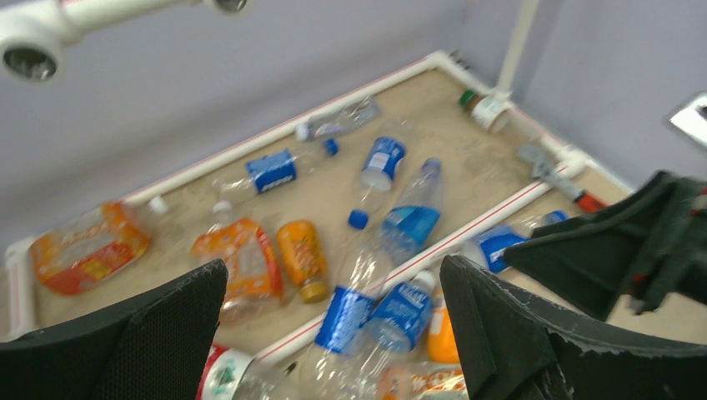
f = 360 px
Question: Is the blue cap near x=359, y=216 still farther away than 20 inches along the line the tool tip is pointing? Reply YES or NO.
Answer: NO.

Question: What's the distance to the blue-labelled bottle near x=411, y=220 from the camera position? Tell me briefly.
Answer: About 21.6 inches.

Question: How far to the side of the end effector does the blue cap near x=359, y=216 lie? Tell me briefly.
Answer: Just about 0.4 inches right.

